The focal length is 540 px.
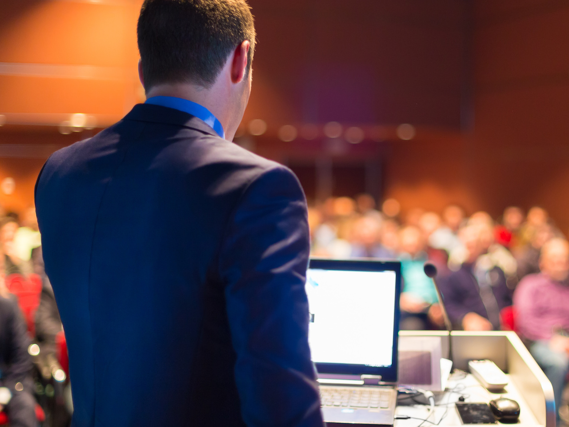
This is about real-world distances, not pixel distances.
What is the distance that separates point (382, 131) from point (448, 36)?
5.66ft

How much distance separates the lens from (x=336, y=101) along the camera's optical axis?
7.33 meters

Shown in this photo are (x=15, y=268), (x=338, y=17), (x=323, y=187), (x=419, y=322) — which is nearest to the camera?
(x=15, y=268)

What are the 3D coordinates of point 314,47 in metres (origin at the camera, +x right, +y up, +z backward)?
(0.41, 2.22, -7.20)

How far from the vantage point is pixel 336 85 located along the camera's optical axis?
24.0 ft

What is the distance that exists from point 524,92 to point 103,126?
744 centimetres

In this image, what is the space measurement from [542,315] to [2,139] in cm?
385

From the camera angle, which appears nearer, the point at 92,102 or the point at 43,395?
the point at 43,395

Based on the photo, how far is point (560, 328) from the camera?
4.10 metres

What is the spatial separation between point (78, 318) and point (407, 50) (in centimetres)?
778

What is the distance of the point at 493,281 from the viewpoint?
15.5 ft

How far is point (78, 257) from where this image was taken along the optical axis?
801 mm

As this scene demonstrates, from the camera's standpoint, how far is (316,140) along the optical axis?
11.4 meters

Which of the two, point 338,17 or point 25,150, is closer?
point 25,150

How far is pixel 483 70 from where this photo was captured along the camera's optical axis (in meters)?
8.76

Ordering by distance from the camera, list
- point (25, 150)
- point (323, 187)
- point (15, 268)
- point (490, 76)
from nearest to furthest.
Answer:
1. point (25, 150)
2. point (15, 268)
3. point (490, 76)
4. point (323, 187)

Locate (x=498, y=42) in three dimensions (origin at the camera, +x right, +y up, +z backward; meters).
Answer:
(3.41, 2.73, -8.63)

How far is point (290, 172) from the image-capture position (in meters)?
0.75

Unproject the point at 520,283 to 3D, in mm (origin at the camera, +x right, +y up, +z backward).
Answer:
(1932, -573, -4428)

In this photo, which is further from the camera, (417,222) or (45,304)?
(417,222)

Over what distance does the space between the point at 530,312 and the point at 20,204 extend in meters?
3.59

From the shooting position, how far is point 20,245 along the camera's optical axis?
302 cm

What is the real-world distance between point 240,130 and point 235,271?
25.3 ft
